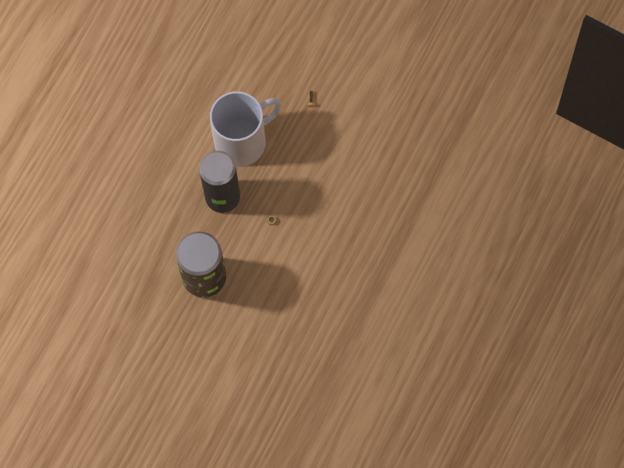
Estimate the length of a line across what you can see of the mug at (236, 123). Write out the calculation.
Physical size ~ 8.8 cm
Edge pixels: (209, 113), (264, 135)
Size in pixels = sqrt((264 - 209)**2 + (135 - 113)**2) = 59 px
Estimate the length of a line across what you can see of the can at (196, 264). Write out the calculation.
Physical size ~ 6.4 cm
Edge pixels: (179, 268), (223, 259)
Size in pixels = sqrt((223 - 179)**2 + (268 - 259)**2) = 45 px
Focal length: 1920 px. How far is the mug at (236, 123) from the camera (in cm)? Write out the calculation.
Depth = focal length * physical size / size in pixels = 1920 * 8.8 / 59 = 286.4 cm
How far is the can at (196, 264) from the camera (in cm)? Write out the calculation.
Depth = focal length * physical size / size in pixels = 1920 * 6.4 / 45 = 273.1 cm
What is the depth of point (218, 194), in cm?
279.7
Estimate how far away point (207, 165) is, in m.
2.763
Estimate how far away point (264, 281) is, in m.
2.847
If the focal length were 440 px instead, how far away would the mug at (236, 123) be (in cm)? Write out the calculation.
Depth = focal length * physical size / size in pixels = 440 * 8.8 / 59 = 65.6 cm
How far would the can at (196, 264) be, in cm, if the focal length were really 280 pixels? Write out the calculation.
Depth = focal length * physical size / size in pixels = 280 * 6.4 / 45 = 39.8 cm
